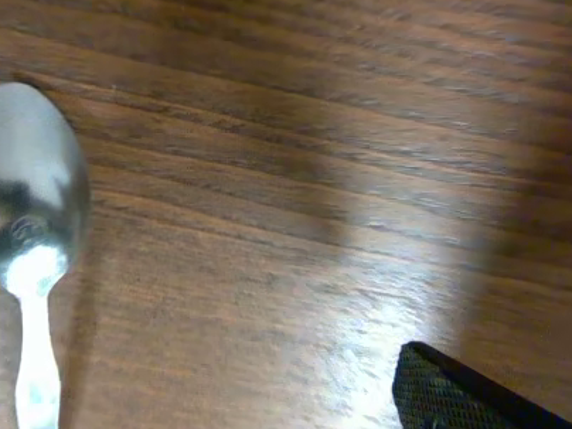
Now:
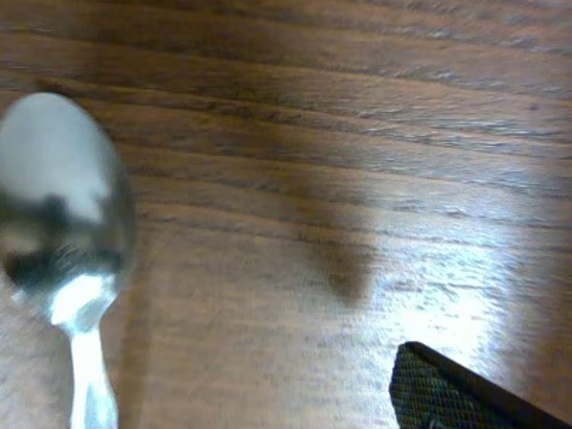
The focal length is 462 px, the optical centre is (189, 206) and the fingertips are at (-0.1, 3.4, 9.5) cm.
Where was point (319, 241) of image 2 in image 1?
[255, 241]
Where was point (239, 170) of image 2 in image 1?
[187, 169]
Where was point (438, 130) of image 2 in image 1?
[363, 150]
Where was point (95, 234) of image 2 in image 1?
[54, 217]
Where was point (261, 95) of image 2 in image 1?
[209, 104]
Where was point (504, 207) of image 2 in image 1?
[419, 225]
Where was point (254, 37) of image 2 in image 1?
[207, 53]
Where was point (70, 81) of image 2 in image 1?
[42, 75]
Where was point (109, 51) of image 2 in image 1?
[79, 52]
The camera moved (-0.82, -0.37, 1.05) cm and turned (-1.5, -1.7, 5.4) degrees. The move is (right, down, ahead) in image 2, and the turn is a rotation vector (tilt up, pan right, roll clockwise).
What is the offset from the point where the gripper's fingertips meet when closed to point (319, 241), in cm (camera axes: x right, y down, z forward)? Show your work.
In image 1: (255, 241)
Lens distortion: small
With the camera's turn undone = (255, 241) rotated by (1.5, 1.7, -5.4) degrees = (271, 222)
Disparity in x = 271 - 319 = -48 px
Pixels from centre = 271 - 189 = 82 px
Depth = (focal length · move right - pixels from centre · move ahead) / disparity = (462 · (-0.82) - 82 · 1.05) / (-48) = (-378.84 - 86.1) / (-48) = -464.94 / (-48) = 9.7 cm
Right of the camera = (x - centre x) · depth / focal length = (319 - 189) · 9.7 / 462 = 2.7 cm
Down from the camera = (y - centre y) · depth / focal length = (241 - 206) · 9.7 / 462 = 0.7 cm
Offset = (right, down, depth) - fingertips = (2.7, 0.7, 9.7) - (-0.1, 3.4, 9.5) = (2.8, -2.7, 0.2) cm
Between the fingers? no
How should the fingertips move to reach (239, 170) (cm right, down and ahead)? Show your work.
In image 1: (187, 169)
Lens distortion: small
With the camera's turn undone = (187, 169) rotated by (1.5, 1.7, -5.4) degrees = (197, 157)
Disparity in x = 197 - 239 = -42 px
Pixels from centre = 197 - 189 = 8 px
Depth = (focal length · move right - pixels from centre · move ahead) / disparity = (462 · (-0.82) - 8 · 1.05) / (-42) = (-378.84 - 8.4) / (-42) = -387.24 / (-42) = 9.2 cm
Right of the camera = (x - centre x) · depth / focal length = (239 - 189) · 9.2 / 462 = 1.0 cm
Down from the camera = (y - centre y) · depth / focal length = (170 - 206) · 9.2 / 462 = -0.7 cm
Offset = (right, down, depth) - fingertips = (1.0, -0.7, 9.2) - (-0.1, 3.4, 9.5) = (1.1, -4.1, -0.3) cm
Between the fingers? no
